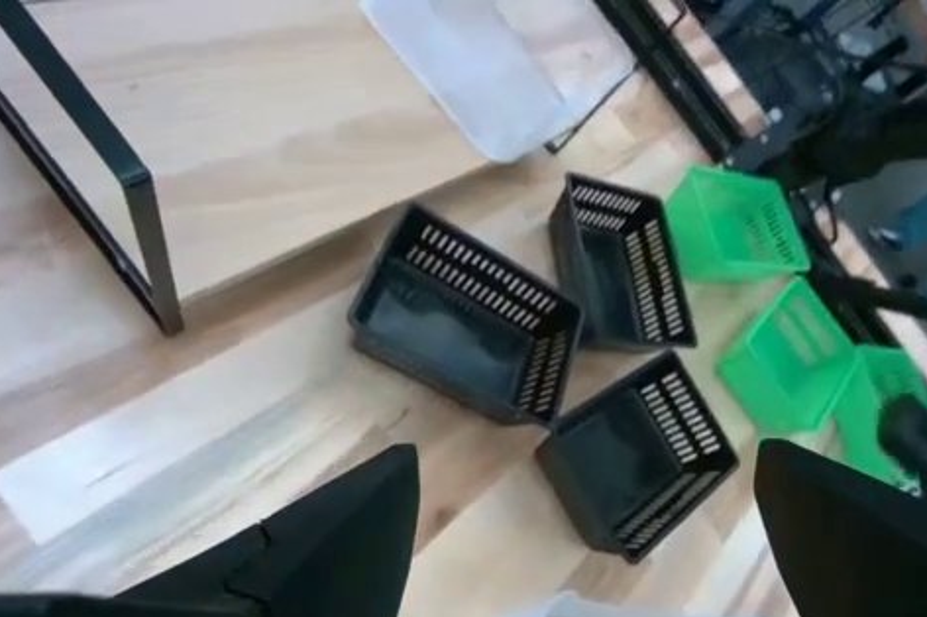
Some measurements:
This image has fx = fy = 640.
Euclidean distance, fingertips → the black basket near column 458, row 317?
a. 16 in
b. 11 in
a
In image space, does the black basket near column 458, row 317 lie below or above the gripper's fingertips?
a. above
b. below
a
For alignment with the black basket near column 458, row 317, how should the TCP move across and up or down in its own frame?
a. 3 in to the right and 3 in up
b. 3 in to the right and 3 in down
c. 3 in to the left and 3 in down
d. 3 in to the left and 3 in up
c
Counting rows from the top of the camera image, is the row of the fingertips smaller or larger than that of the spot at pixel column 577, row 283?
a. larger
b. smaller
a
